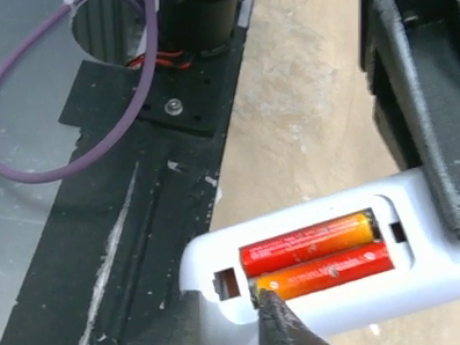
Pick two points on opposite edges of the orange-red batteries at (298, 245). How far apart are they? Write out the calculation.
Physical span ≈ 4.3 cm
Edge pixels: (241, 261), (374, 226)
Span in the image = sqrt((374 - 241)^2 + (261 - 226)^2) = 138 px
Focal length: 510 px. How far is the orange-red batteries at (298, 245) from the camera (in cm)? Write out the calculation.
Distance from the camera = focal length * physical span / span in the image = 510 * 4.3 / 138 = 15.9 cm
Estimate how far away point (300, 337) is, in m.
0.10
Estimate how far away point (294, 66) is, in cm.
44.1
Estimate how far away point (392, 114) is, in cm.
18.9
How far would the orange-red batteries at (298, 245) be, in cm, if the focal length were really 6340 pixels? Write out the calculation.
Distance from the camera = focal length * physical span / span in the image = 6340 * 4.3 / 138 = 197.6 cm
